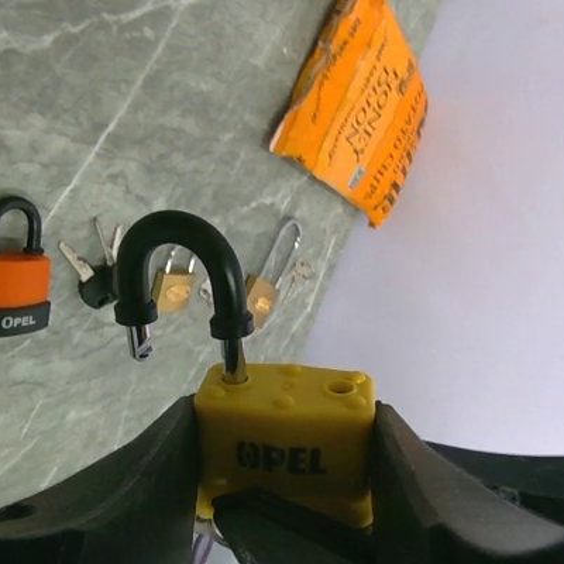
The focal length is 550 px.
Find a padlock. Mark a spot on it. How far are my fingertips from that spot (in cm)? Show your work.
Where the fingertips would meet: pixel (290, 407), depth ≈ 14.9 cm
Padlock: pixel (2, 302), depth ≈ 28.3 cm
Forward = object depth - fingertip depth = 28.3 - 14.9 = 13.4 cm
Right of the fingertips ≈ -15.5 cm
Down from the fingertips ≈ -3.8 cm
Total distance = sqrt(forward^2 + right^2 + down^2) = sqrt(13.4^2 + (-15.5)^2 + (-3.8)^2) = 20.8 cm
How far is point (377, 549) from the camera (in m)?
0.12
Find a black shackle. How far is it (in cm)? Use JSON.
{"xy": [11, 203], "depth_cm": 27.7}
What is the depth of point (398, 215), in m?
0.70
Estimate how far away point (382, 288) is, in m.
0.72
